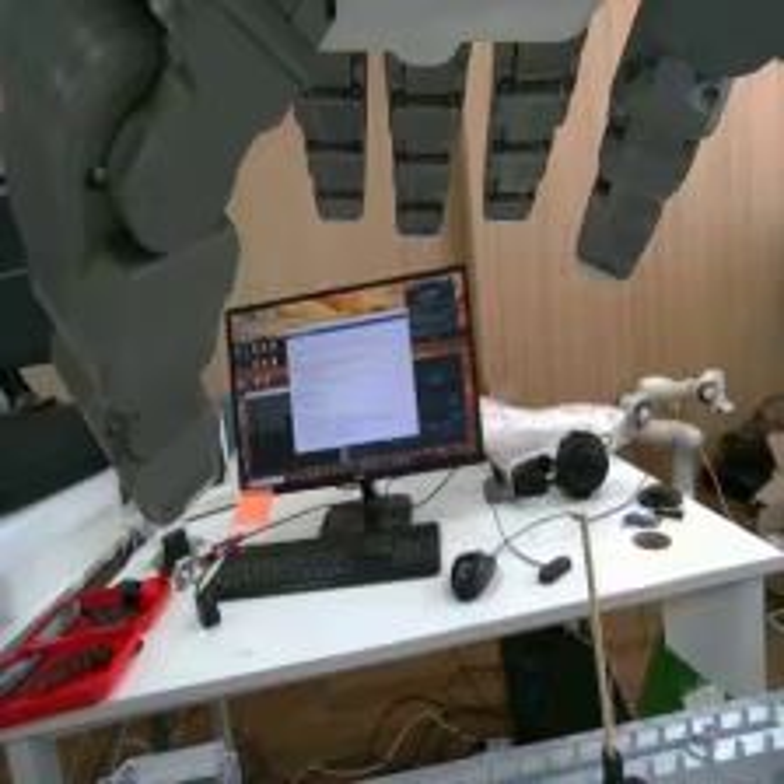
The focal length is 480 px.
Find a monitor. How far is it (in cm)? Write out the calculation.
Location: (372, 383)
Opposite edges: (237, 400), (474, 378)
Size in pixels = √((474 − 237)² + (400 − 378)²) = 238 px
True size ≈ 51.7 cm
Depth = focal length × true size / size in pixels = 480 × 51.7 / 238 = 104.3 cm
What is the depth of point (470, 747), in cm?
148.2
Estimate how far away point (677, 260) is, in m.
2.613
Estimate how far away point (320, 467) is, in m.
1.038
